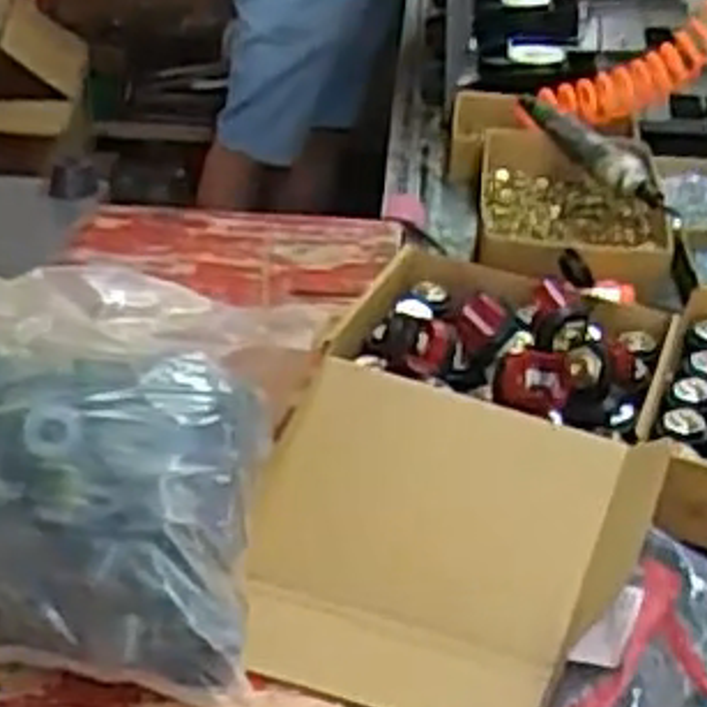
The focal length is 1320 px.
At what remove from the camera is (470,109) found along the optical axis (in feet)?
5.272

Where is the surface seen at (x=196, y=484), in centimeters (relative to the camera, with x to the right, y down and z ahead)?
(-9.0, 7.6, 77.6)

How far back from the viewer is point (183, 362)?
0.840 metres

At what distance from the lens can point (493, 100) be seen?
5.278ft

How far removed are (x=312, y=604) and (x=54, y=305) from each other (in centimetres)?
26.0

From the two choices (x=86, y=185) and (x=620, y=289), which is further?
(x=86, y=185)

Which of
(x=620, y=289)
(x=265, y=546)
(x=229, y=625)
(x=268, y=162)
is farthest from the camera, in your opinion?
(x=268, y=162)

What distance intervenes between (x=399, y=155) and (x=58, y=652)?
1.012 meters

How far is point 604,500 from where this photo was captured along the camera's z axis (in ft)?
2.898

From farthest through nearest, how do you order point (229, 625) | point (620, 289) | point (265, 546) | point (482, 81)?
point (482, 81) → point (620, 289) → point (265, 546) → point (229, 625)

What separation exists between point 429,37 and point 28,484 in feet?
4.391

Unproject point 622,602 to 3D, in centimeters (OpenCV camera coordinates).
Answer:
(16.6, 15.3, 80.8)

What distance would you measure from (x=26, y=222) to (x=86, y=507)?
68.1cm

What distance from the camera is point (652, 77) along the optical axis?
1562 mm

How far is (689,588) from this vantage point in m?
0.828

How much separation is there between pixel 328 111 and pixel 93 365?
1.558 meters

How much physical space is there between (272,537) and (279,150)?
154.4 centimetres

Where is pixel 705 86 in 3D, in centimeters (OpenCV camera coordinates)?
(50.0, -37.9, 185.3)

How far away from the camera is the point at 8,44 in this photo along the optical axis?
8.531 ft

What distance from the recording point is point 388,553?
90.1 centimetres

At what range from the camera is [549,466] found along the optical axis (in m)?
0.919

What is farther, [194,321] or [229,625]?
[194,321]
